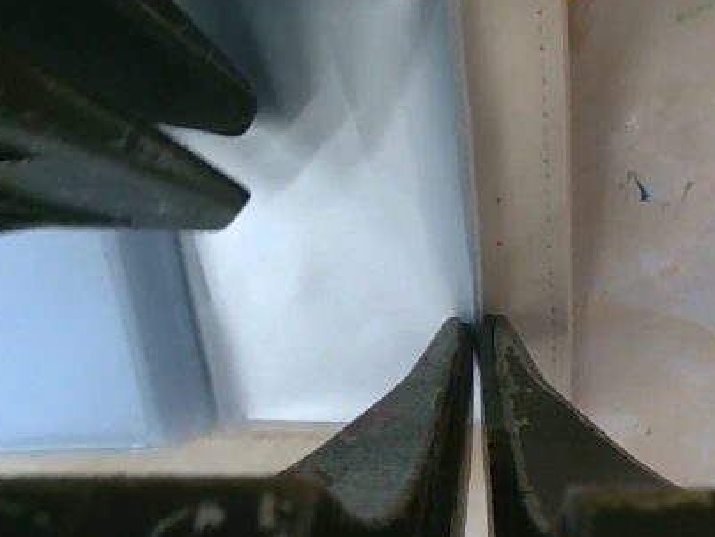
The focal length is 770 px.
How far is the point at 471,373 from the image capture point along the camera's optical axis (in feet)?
0.361

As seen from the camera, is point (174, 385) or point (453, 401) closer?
point (453, 401)

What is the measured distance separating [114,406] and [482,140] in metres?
0.093

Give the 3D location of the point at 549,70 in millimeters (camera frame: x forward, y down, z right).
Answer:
(121, -33, 31)

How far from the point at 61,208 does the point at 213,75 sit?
0.029 metres

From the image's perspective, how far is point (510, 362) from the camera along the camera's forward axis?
11.3 centimetres

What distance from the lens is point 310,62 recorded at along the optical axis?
0.438ft

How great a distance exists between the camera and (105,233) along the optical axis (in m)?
0.150

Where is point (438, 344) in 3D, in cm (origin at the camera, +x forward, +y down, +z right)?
(12.6, 1.2, 1.3)

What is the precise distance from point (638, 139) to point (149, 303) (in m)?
0.098

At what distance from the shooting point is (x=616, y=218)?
141 mm

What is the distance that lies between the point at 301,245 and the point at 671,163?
72mm

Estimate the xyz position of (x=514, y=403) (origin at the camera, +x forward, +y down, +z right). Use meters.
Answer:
(0.097, 0.017, 0.020)

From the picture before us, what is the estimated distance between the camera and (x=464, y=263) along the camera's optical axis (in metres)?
0.143

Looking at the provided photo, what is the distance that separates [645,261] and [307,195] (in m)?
0.066

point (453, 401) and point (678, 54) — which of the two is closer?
point (453, 401)

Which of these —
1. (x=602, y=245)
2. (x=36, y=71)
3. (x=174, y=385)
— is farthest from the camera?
(x=174, y=385)

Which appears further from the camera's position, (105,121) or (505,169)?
(505,169)

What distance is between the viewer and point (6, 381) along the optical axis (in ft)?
0.555

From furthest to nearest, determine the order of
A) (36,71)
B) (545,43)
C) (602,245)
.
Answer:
(602,245) > (545,43) > (36,71)

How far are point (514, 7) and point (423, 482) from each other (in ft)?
0.252

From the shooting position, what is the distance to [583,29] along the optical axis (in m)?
0.128

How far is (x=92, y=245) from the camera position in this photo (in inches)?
5.95
